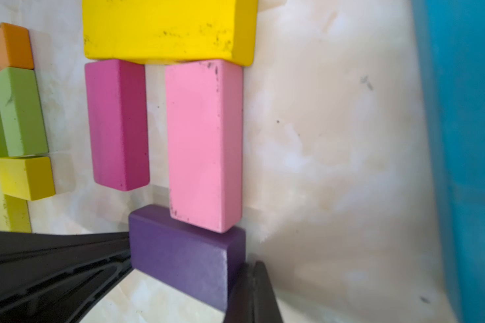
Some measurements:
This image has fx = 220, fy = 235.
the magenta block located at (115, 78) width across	3.0 cm
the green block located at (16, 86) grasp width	3.1 cm
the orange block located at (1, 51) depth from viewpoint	16.1 cm
